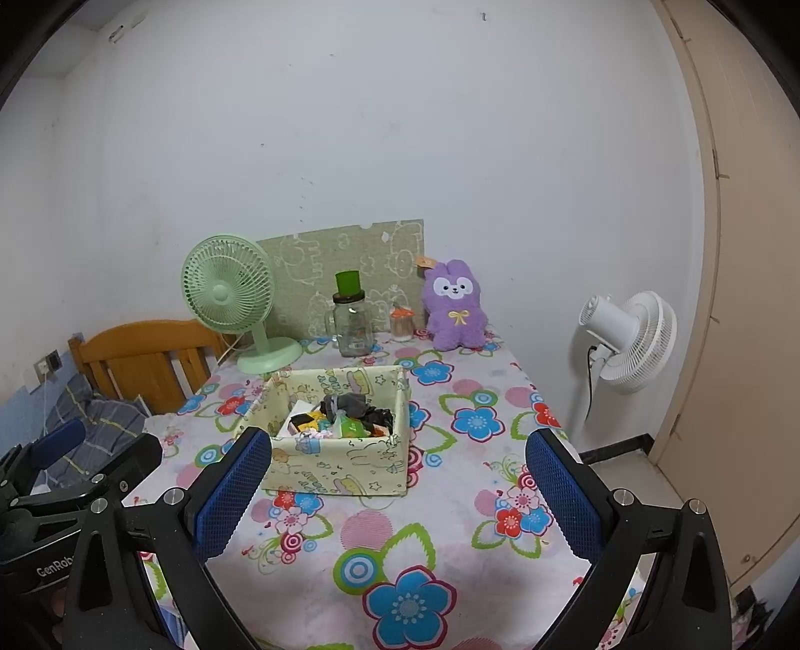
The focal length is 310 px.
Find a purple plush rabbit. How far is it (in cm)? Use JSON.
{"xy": [451, 292], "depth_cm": 67.8}
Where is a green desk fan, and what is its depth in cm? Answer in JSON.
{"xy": [226, 276], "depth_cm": 52.0}
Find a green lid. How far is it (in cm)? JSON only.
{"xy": [348, 283], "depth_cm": 63.6}
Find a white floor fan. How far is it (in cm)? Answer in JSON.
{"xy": [634, 337], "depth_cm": 61.1}
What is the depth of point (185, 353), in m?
0.799
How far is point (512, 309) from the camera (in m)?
0.800
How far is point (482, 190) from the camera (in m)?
0.674
